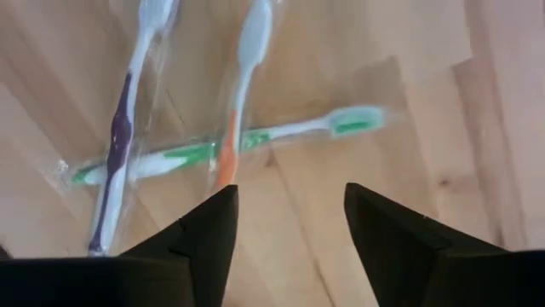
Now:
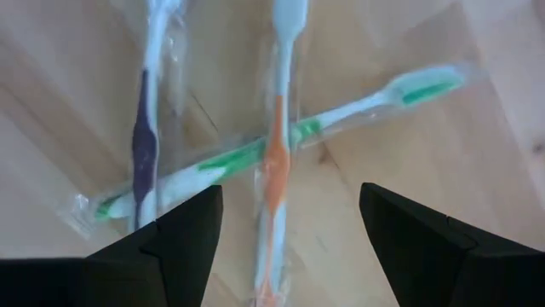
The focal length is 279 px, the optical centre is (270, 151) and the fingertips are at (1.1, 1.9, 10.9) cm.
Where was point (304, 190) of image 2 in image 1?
[250, 186]
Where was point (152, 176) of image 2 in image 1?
[124, 157]
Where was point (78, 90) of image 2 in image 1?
[72, 76]
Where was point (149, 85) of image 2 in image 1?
[131, 85]
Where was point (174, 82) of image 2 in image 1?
[153, 85]
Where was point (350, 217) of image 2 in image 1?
[287, 215]
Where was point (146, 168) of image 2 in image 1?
[120, 149]
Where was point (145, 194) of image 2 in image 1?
[116, 169]
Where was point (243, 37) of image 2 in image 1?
[214, 58]
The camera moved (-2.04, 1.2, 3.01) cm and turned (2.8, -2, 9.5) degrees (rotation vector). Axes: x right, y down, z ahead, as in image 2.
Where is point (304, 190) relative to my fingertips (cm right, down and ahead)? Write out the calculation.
In image 1: (250, 186)
Lens distortion: small
With the camera's turn undone = (250, 186) rotated by (-2.8, 2, -9.5) degrees = (267, 202)
Shift in x = 267 − 304 = -37 px
Pixels from centre = 267 − 270 = -3 px
Depth = (focal length × move right − pixels from centre × move ahead) / shift = (279 × (-2.04) − (-3) × 3.01) / (-37) = (-569.16 − (-9.03)) / (-37) = -560.13 / (-37) = 15.1 cm
Right of the camera = (x − centre x) × depth / focal length = (304 − 270) × 15.1 / 279 = 1.8 cm
Down from the camera = (y − centre y) × depth / focal length = (190 − 151) × 15.1 / 279 = 2.1 cm
Offset = (right, down, depth) − fingertips = (1.8, 2.1, 15.1) − (1.1, 1.9, 10.9) = (0.7, 0.2, 4.2) cm
If I closed now, would that point be between the fingertips? no
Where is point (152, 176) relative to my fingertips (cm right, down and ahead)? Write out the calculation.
In image 1: (124, 157)
Lens distortion: small
With the camera's turn undone = (124, 157) rotated by (-2.8, 2, -9.5) degrees = (140, 193)
Shift in y = 193 − 176 = 17 px
Pixels from centre = 193 − 151 = 42 px
Depth = (focal length × move down − pixels from centre × move ahead) / shift = (279 × 1.2 − 42 × 3.01) / 17 = (334.8 − 126.42) / 17 = 208.38 / 17 = 12.3 cm
Right of the camera = (x − centre x) × depth / focal length = (152 − 270) × 12.3 / 279 = -5.2 cm
Down from the camera = (y − centre y) × depth / focal length = (176 − 151) × 12.3 / 279 = 1.1 cm
Offset = (right, down, depth) − fingertips = (-5.2, 1.1, 12.3) − (1.1, 1.9, 10.9) = (-6.3, -0.8, 1.4) cm
If I closed now, would that point be between the fingertips? no
